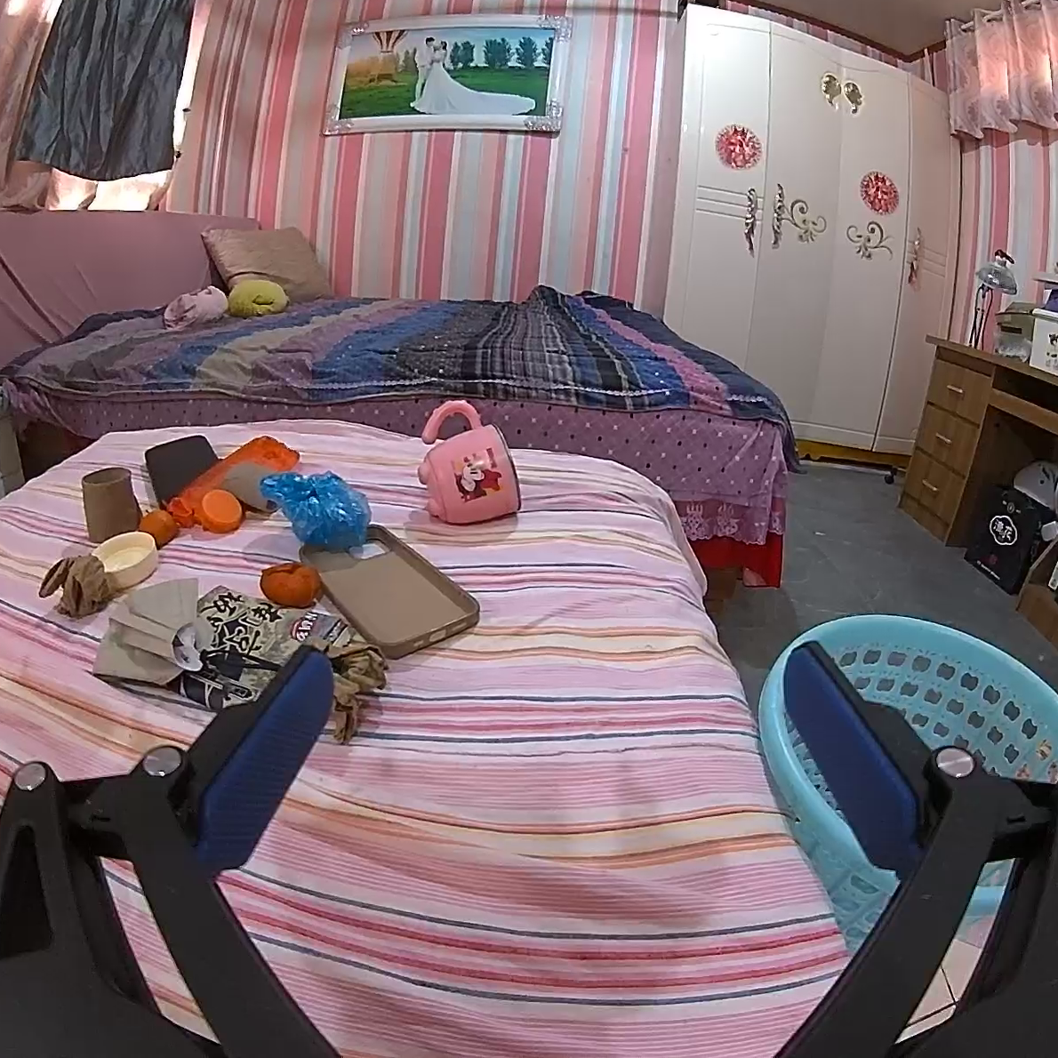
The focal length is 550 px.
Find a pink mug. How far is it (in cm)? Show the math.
Position in the image: (472, 482)
Edges: (417, 476), (507, 449)
Apparent size = √((507 − 417)² + (476 − 449)²) = 94 px
Physical size ≈ 7.8 cm
Depth = focal length × physical size ÷ apparent size = 550 × 7.8 ÷ 94 = 45.6 cm
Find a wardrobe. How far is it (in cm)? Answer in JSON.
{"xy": [818, 161], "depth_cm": 201.4}
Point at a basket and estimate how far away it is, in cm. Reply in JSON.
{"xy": [965, 694], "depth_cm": 31.5}
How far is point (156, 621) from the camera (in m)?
0.246
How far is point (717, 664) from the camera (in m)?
0.320
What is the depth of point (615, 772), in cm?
23.2
